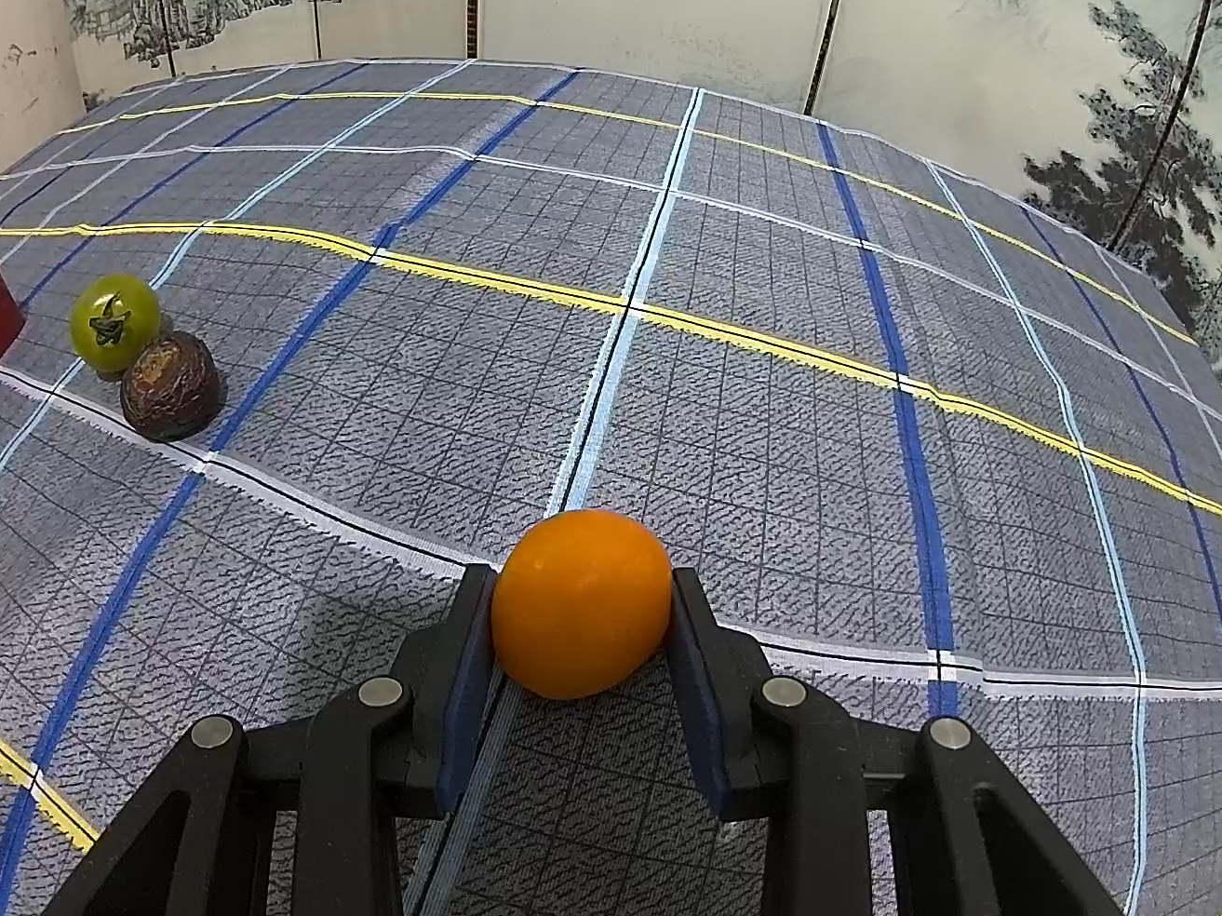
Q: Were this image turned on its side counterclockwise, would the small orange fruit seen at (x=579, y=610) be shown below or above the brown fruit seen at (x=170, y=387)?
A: Above.
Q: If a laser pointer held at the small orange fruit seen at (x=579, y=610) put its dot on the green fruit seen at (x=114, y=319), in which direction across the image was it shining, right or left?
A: Left.
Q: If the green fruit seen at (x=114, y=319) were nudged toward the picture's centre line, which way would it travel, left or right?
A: Right.
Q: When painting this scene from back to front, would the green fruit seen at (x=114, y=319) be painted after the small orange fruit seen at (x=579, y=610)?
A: No.
